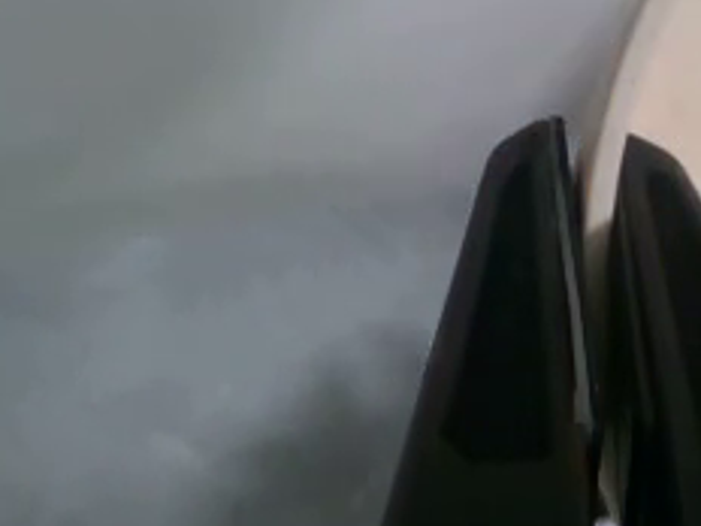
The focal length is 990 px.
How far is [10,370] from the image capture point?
28.93 inches

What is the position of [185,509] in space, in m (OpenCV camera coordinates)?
(-0.112, 0.173, 0.738)

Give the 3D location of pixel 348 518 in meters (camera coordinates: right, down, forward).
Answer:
(0.002, 0.187, 0.750)

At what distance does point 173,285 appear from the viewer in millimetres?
755

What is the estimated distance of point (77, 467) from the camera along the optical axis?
0.733 metres

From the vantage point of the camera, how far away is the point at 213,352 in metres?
0.752

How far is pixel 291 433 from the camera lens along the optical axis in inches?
29.61

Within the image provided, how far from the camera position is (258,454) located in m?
0.748

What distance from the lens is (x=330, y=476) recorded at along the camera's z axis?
2.469 ft

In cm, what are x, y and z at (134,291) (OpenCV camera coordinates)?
(-15.1, 1.9, 75.1)

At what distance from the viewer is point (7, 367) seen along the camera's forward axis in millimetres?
735

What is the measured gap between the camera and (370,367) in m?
0.763
